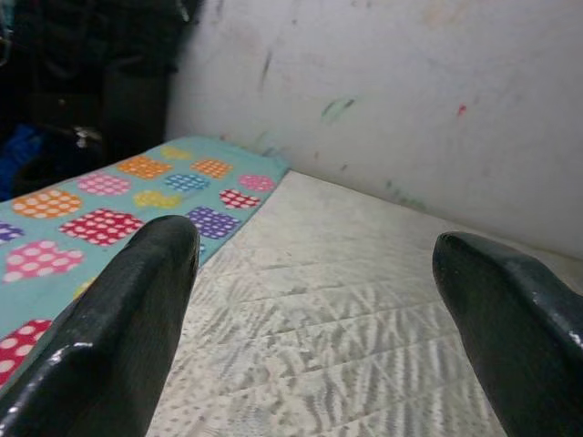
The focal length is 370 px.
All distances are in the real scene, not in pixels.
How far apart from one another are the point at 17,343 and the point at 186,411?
0.817ft

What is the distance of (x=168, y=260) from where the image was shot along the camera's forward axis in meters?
0.078

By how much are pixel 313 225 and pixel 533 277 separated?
97.2cm

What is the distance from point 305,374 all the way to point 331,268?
326mm

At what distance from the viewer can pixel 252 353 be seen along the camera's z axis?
1.920 feet

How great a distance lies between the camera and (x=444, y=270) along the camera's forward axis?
3.77 inches

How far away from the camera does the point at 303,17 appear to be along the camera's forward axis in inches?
49.14

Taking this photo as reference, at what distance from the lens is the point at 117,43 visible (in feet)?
3.523

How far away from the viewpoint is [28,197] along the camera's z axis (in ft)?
2.701

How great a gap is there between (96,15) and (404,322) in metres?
1.133

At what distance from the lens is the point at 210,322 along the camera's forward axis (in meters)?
0.622

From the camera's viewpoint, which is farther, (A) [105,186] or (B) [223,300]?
(A) [105,186]

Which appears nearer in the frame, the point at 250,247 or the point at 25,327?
the point at 25,327

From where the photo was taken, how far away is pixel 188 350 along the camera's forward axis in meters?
0.562

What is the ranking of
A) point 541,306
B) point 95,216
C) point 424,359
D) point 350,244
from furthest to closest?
point 350,244 > point 95,216 > point 424,359 > point 541,306

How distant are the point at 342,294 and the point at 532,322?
73.6 centimetres

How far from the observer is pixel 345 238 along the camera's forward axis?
101.7cm

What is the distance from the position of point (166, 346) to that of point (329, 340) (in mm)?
606

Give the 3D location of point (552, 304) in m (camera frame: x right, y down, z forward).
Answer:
(0.043, 0.015, 0.063)

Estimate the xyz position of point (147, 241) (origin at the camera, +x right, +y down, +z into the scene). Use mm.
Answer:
(-32, 5, 80)

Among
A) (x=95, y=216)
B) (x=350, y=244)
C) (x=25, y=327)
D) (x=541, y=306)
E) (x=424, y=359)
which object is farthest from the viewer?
(x=350, y=244)

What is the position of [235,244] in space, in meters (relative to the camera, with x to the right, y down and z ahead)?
(-0.139, 0.062, 0.859)
